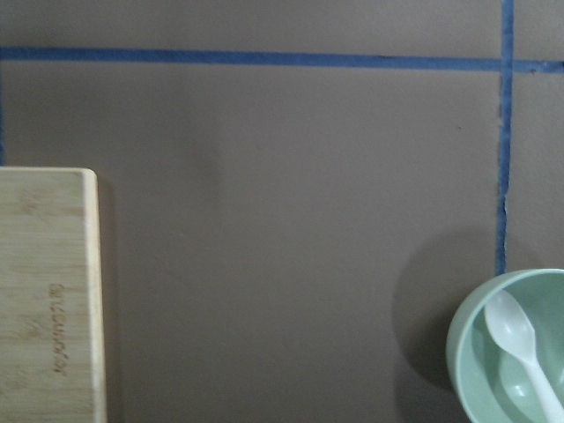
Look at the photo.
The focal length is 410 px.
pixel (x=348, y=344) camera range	33 cm.
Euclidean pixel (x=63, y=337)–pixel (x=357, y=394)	24 cm.
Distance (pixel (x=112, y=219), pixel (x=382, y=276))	22 cm.
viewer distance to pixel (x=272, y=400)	33 cm.
